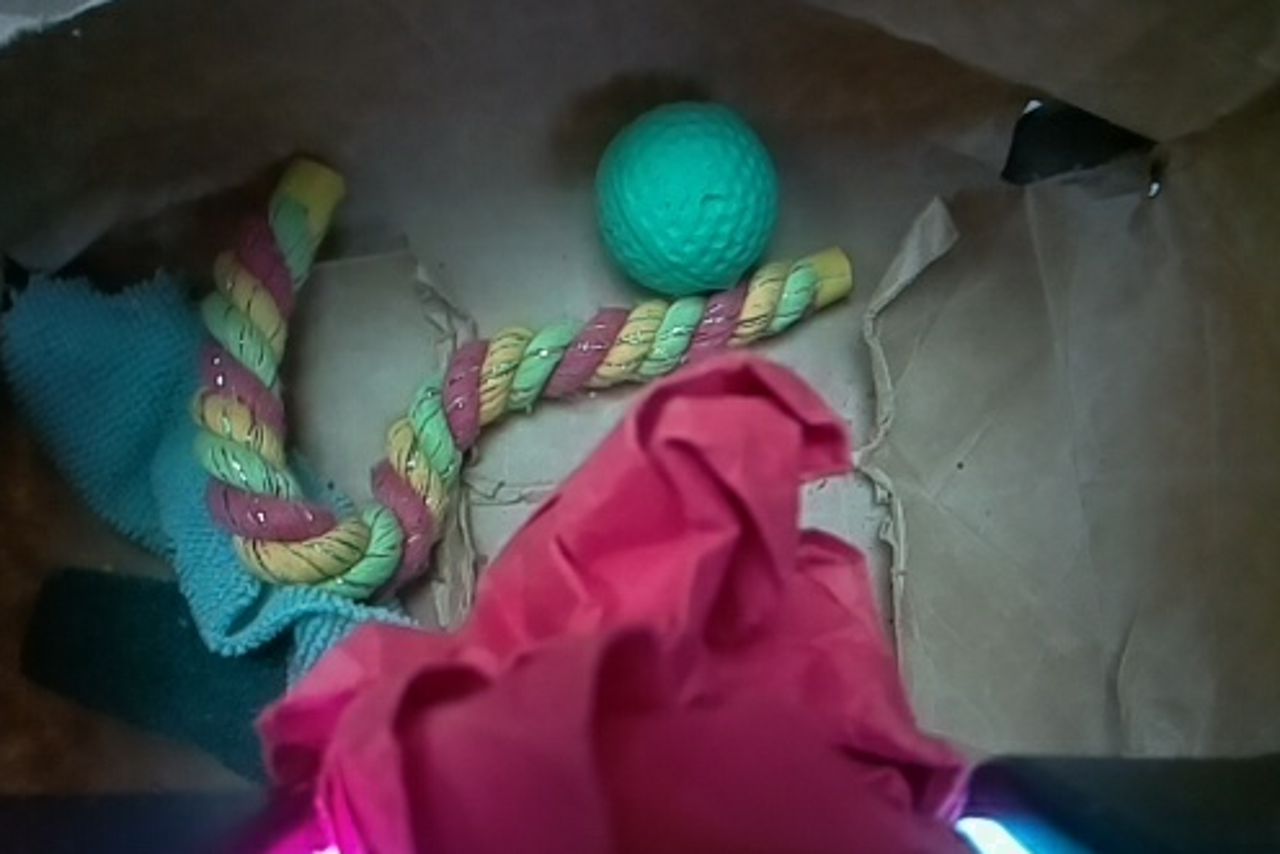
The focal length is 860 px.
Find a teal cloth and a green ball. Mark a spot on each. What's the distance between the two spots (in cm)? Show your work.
Teal cloth: at (99, 408), depth ~ 19.3 cm
Green ball: at (685, 199), depth ~ 18.7 cm
Difference across the image ~ 14.3 cm
Depth difference = 19.3 - 18.7 = 0.6 cm
Straight-line distance = sqrt(difference across the image**2 + depth difference**2) = sqrt(14.3**2 + 0.6**2) = 14.3 cm
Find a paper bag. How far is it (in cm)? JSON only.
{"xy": [1180, 432], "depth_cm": 19.4}
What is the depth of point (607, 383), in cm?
21.4
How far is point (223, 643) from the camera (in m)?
0.178
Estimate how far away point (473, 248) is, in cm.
21.9
